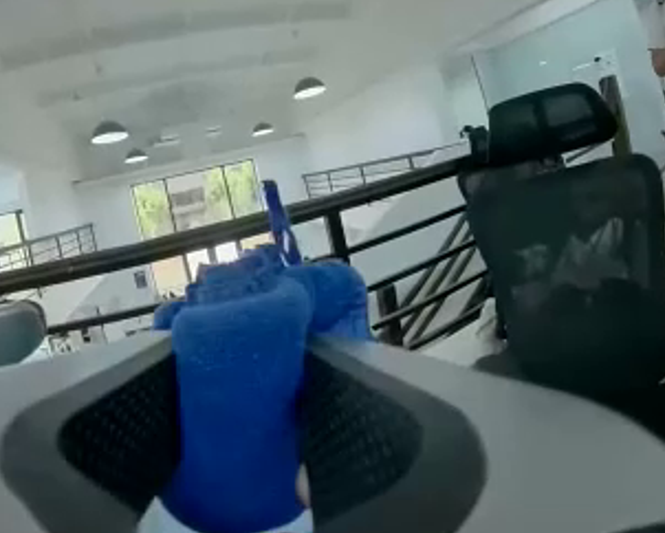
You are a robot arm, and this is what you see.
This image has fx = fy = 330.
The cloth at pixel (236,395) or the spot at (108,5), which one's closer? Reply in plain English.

The cloth at pixel (236,395) is closest.

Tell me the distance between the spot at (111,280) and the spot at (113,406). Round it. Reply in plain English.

About 6.7 metres.

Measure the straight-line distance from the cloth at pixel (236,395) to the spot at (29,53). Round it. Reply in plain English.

It comes to 4.9 metres.

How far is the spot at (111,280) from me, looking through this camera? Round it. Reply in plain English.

That's 5.4 metres.

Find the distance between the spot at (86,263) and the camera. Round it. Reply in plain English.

Approximately 0.9 metres.

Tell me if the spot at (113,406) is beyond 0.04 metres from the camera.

yep

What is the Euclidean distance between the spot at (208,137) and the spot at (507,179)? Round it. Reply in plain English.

About 6.4 metres.

